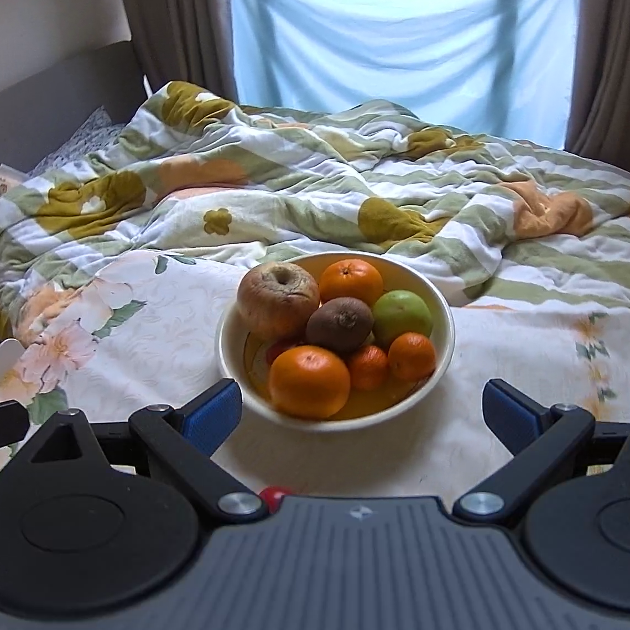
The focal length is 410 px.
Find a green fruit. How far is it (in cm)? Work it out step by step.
Location: (401, 312)
Opposite edges: (374, 323), (428, 308)
Size in the image = √((428 − 374)² + (323 − 308)²) = 56 px
Real size ≈ 4.5 cm
Distance from the camera = focal length × real size ÷ size in the image = 410 × 4.5 ÷ 56 = 32.9 cm
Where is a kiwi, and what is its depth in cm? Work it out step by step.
Location: (339, 327)
Opposite edges: (312, 314), (369, 333)
Size in the image = √((369 − 312)² + (333 − 314)²) = 60 px
Real size ≈ 4.6 cm
Distance from the camera = focal length × real size ÷ size in the image = 410 × 4.6 ÷ 60 = 31.4 cm
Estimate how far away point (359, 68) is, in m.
1.380
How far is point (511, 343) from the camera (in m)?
0.353
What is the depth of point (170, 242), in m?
0.781
